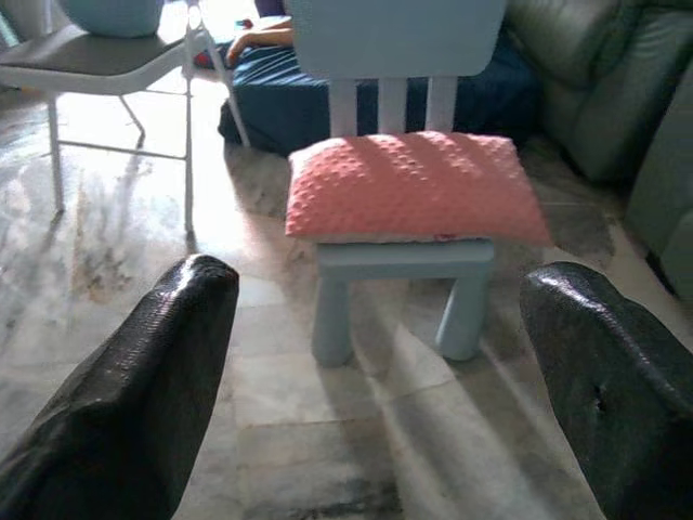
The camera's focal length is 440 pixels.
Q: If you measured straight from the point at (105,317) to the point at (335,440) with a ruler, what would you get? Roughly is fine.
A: 55 cm
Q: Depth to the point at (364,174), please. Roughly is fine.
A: 69 cm
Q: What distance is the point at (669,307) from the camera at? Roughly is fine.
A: 93 cm
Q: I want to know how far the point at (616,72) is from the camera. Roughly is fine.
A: 100 cm
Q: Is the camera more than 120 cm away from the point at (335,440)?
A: nope
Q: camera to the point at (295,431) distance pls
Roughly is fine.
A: 77 cm
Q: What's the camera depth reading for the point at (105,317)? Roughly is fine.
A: 93 cm
